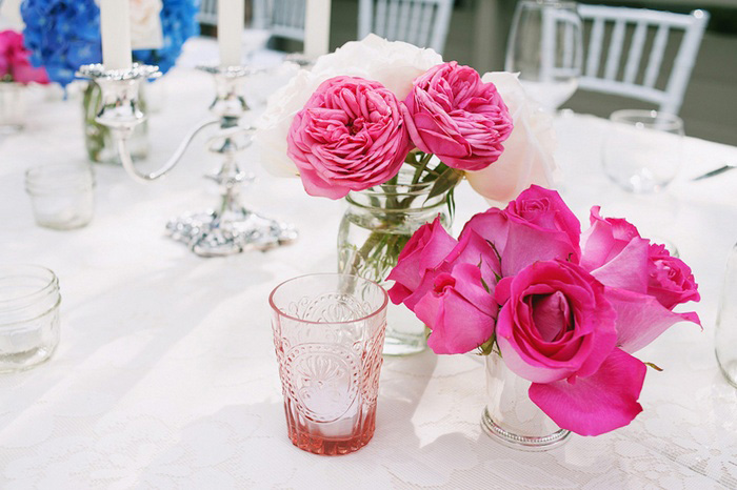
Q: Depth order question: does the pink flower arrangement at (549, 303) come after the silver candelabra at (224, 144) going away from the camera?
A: no
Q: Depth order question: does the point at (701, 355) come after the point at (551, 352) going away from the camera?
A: yes
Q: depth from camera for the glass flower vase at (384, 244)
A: about 82.3 cm
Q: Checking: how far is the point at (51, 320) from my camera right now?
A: about 82.2 cm
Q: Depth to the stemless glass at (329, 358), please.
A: about 71.8 cm
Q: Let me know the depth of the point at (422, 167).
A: about 80.0 cm
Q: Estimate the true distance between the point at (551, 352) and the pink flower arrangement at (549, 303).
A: about 3.0 cm
